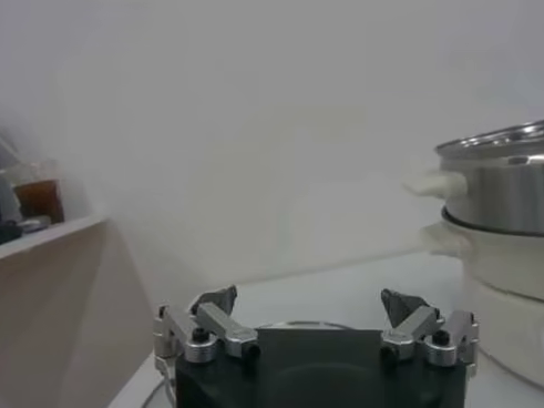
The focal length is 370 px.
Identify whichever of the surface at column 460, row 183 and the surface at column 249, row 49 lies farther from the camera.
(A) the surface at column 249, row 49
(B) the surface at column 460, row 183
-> A
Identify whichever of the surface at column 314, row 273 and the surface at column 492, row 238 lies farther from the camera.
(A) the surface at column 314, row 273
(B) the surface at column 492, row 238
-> A
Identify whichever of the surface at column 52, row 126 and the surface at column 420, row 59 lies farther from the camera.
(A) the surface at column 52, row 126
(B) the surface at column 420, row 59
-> A
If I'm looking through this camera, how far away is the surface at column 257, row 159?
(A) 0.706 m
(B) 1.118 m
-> A
